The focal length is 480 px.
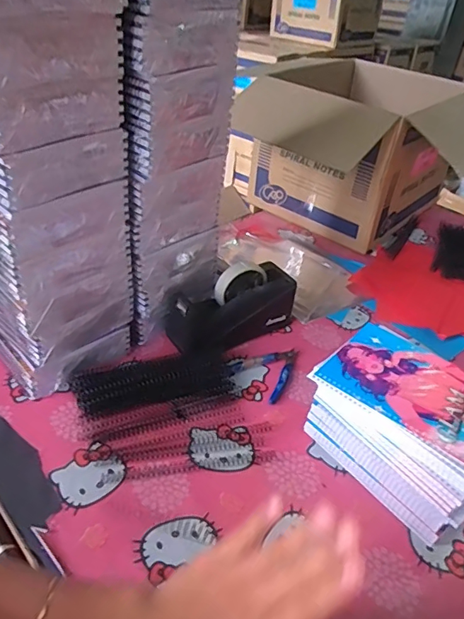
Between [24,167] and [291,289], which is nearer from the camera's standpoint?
[24,167]

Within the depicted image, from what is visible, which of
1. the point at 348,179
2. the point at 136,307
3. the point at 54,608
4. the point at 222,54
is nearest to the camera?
the point at 54,608

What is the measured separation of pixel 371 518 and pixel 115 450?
318mm

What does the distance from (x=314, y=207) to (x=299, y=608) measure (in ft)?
3.06

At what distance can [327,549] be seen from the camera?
0.32m

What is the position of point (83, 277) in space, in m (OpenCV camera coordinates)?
(-0.186, -0.041, 0.601)

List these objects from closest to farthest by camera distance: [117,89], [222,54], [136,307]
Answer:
[117,89]
[222,54]
[136,307]

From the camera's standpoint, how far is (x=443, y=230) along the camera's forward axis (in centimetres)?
117.7

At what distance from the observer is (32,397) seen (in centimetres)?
65.3

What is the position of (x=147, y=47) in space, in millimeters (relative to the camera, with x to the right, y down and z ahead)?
(-89, -276, 506)

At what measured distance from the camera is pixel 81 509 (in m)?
0.54

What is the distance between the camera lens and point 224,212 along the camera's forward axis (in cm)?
275.1

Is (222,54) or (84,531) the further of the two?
(222,54)

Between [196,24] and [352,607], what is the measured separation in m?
0.64

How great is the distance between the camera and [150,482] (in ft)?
1.87

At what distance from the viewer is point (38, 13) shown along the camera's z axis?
0.41m

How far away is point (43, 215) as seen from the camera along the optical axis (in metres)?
0.52

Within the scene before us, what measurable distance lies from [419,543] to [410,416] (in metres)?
0.14

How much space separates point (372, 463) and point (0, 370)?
52.6cm

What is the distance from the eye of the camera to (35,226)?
514mm

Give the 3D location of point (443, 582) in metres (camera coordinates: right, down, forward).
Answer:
(0.224, 0.288, 0.507)

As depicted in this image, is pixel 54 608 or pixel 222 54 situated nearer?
pixel 54 608

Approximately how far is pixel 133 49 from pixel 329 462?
1.750 ft
